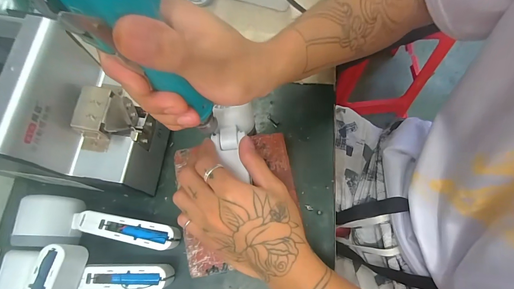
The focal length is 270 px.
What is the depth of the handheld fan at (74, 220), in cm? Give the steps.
Edges: (13, 226), (180, 231)
Actual size ≈ 19.0 cm
Size in the image = √((180 - 13)² + (231 - 226)²) = 167 px
Depth = focal length × actual size / size in the image = 270 × 19.0 / 167 = 30.7 cm
